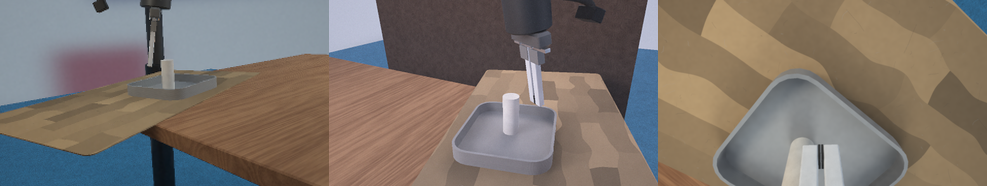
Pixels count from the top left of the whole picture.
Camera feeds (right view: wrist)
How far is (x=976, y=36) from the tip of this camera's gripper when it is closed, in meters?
0.195

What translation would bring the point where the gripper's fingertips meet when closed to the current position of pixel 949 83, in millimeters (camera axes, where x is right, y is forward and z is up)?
(144, 49, 59)

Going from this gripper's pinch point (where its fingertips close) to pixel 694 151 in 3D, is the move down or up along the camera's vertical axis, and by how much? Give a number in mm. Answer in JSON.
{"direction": "down", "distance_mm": 25}

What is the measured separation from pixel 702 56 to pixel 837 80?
5.61 inches

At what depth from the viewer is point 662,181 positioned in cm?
24.7

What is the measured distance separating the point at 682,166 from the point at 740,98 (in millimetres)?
128

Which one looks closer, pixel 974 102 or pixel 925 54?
pixel 925 54

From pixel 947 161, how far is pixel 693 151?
32.7 centimetres

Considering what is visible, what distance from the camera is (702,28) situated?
0.182 metres

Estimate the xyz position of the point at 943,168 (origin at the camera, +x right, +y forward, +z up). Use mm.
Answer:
(162, 249, -101)

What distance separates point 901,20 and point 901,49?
0.028m

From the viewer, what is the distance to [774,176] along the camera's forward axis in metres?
0.243

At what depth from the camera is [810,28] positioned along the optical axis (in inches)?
7.28

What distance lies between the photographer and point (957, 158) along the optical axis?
24.4cm

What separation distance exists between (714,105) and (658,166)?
12.3 centimetres

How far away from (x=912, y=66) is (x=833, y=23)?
0.096 metres

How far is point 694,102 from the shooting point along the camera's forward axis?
0.684 ft

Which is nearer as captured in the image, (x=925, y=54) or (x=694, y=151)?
(x=925, y=54)

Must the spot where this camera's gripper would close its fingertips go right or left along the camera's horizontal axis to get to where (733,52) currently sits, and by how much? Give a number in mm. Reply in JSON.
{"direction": "left", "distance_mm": 91}

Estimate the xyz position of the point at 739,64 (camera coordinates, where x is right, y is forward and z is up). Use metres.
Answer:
(-0.087, 0.195, 0.030)

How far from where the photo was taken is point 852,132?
22.3 centimetres

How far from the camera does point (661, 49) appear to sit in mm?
188

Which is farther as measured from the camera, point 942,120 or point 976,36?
point 942,120

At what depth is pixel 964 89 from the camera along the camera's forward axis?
21.1cm

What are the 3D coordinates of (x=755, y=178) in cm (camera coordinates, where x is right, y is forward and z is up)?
(-8.8, 24.3, -11.3)
